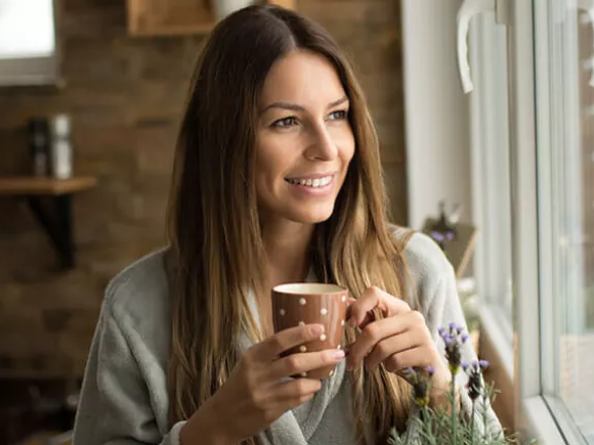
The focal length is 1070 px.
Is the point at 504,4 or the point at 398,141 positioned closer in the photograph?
the point at 504,4

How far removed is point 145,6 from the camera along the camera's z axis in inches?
115

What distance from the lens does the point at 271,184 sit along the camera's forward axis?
46.0 inches

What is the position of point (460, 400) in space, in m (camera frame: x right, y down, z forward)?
(0.17, 0.19, 1.12)

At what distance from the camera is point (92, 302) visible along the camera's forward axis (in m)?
3.26

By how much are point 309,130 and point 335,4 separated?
5.89ft

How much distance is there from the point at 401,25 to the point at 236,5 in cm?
43

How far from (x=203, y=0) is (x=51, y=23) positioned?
54 centimetres

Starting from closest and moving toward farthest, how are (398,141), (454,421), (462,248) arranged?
(454,421)
(462,248)
(398,141)

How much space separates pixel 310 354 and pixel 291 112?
296 mm

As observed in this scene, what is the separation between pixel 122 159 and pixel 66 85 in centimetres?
27

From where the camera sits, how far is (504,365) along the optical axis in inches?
63.0

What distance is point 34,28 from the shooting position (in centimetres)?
324

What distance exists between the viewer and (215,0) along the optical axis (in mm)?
2761

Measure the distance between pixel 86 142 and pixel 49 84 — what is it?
200mm

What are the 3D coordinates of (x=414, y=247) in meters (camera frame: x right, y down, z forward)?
(0.14, 0.03, 1.29)

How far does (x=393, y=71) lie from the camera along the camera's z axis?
9.38 feet

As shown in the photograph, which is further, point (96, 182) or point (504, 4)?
point (96, 182)

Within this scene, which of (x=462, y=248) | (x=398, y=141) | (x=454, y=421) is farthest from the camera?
(x=398, y=141)

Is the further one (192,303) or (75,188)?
(75,188)

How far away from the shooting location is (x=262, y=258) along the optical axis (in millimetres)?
1242

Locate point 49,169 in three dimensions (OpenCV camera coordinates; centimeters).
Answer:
(-71, -15, 311)

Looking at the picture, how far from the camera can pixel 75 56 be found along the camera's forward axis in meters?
3.12
